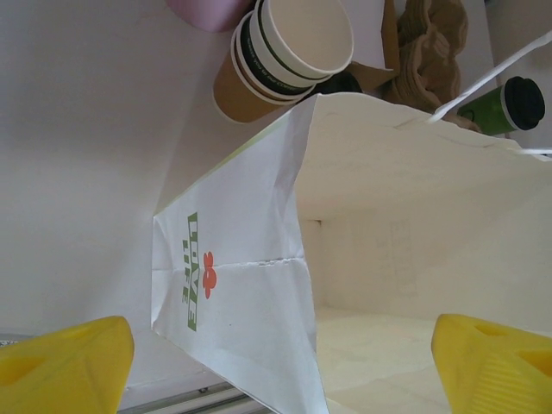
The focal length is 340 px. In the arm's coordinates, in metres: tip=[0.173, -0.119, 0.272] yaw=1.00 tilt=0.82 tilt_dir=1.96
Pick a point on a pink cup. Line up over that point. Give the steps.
Pink cup: pixel (208, 15)
Spot straight below the gripper: (134, 291)
Gap right in the image ≈ 0.052 m
Gap up in the image ≈ 0.293 m
Image right, in the arm's axes = (cos(yaw), sin(yaw)) = (cos(1.00), sin(1.00)) = (0.540, 0.841)
Image up, in the arm's axes = (-sin(yaw), cos(yaw)) = (-0.841, 0.540)
Move = gap right × image right + gap up × image up = 0.052 × (0.540, 0.841) + 0.293 × (-0.841, 0.540) = (-0.218, 0.202) m
Goal = tip + move = (0.173, -0.119) + (-0.218, 0.202) = (-0.045, 0.083) m
Distance to move = √((-0.218)² + 0.202²) = 0.297 m
Lined up to begin with (within 0.02 m)? 0.297 ≥ 0.02, so no
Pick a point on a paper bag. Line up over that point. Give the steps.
Paper bag: pixel (426, 223)
Spot straight below the gripper: (134, 291)
Gap right in the image ≈ 0.216 m
Gap up in the image ≈ 0.058 m
Image right, in the arm's axes = (cos(yaw), sin(yaw)) = (cos(1.00), sin(1.00)) = (0.540, 0.841)
Image up, in the arm's axes = (-sin(yaw), cos(yaw)) = (-0.841, 0.540)
Move = gap right × image right + gap up × image up = 0.216 × (0.540, 0.841) + 0.058 × (-0.841, 0.540) = (0.068, 0.213) m
Goal = tip + move = (0.173, -0.119) + (0.068, 0.213) = (0.241, 0.094) m
Distance to move = √(0.068² + 0.213²) = 0.224 m
Lined up to begin with (within 0.02 m)? 0.224 ≥ 0.02, so no
